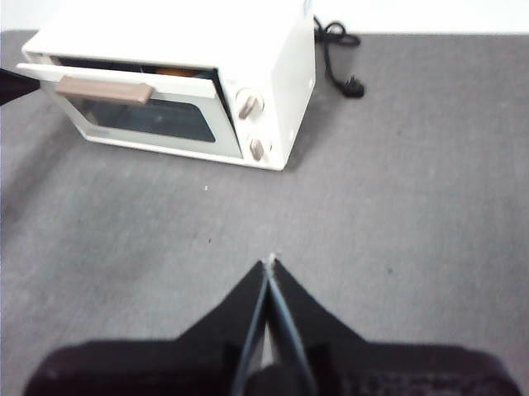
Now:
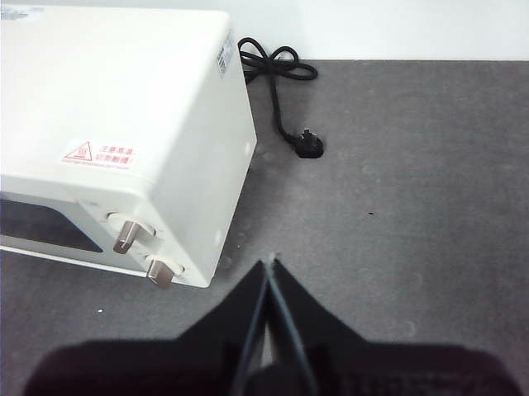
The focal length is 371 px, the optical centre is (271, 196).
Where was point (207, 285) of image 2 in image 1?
[282, 168]
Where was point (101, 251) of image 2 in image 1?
[214, 140]
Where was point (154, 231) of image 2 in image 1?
[263, 105]
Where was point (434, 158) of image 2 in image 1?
[448, 98]
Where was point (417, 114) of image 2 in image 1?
[437, 69]
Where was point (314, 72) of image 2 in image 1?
[358, 40]
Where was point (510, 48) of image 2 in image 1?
[512, 24]
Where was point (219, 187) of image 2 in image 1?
[295, 98]
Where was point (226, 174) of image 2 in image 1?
[299, 92]
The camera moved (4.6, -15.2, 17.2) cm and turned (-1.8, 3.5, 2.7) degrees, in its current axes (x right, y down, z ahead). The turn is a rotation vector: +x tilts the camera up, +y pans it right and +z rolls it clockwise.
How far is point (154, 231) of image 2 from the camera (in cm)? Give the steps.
In image 1: (263, 105)
Lens distortion: small
Corrected for the turn = (263, 105) rotated by (1.8, -3.5, -2.7) degrees = (236, 93)
Parallax in y = 93 − 231 = -138 px
Pixels from centre = 93 − 196 = -103 px
Depth = (focal length × move down − pixels from centre × move ahead) / parallax = (371 × (-15.2) − (-103) × 17.2) / (-138) = (-5639.2 − (-1771.6)) / (-138) = -3867.6 / (-138) = 28.0 cm
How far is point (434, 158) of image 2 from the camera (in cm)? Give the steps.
In image 1: (448, 98)
Lens distortion: small
Corrected for the turn = (448, 98) rotated by (1.8, -3.5, -2.7) degrees = (417, 81)
Parallax in y = 81 − 158 = -77 px
Pixels from centre = 81 − 196 = -115 px
Depth = (focal length × move down − pixels from centre × move ahead) / parallax = (371 × (-15.2) − (-115) × 17.2) / (-77) = (-5639.2 − (-1978)) / (-77) = -3661.2 / (-77) = 47.5 cm
